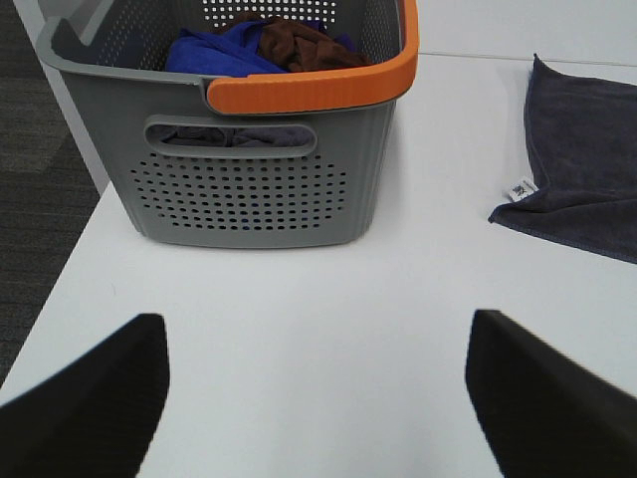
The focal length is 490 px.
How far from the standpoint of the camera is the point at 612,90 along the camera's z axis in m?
0.643

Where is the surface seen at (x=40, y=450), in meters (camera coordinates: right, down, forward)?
(-0.037, 0.031, 0.067)

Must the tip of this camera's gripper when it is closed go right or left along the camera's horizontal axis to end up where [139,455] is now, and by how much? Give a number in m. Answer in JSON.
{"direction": "left", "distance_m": 0.037}

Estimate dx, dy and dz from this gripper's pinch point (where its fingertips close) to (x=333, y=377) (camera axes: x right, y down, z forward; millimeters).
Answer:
(13, 91, 257)

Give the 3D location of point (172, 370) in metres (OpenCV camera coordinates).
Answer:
(-0.111, 0.118, 0.380)

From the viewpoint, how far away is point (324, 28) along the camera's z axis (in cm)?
64.8

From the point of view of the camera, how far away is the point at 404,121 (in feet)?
1.962

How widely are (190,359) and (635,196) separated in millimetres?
457

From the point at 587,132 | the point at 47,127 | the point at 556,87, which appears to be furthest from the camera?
the point at 47,127

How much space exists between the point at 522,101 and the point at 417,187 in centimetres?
22.3

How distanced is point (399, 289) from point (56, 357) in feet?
0.931

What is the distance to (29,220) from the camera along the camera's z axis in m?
1.396

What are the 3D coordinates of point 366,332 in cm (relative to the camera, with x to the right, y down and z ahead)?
(4.1, 9.4, 40.4)

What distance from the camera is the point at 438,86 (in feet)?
2.136

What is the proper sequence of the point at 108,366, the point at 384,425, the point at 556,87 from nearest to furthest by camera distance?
1. the point at 108,366
2. the point at 384,425
3. the point at 556,87

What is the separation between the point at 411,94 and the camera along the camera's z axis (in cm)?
63.8

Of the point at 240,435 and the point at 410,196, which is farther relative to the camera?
the point at 410,196

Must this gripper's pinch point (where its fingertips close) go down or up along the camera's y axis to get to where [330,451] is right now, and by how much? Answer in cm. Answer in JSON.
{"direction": "down", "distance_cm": 13.0}

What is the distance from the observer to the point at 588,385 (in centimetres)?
8.4

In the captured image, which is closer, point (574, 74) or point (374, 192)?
point (374, 192)

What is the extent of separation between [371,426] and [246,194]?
0.197 m

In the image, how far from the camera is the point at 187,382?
0.373 m

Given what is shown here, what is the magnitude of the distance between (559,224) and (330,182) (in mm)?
241

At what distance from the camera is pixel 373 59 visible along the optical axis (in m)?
0.539

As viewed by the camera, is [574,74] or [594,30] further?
[594,30]

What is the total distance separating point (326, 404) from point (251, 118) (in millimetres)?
214

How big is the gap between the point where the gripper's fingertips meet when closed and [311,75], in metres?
0.225
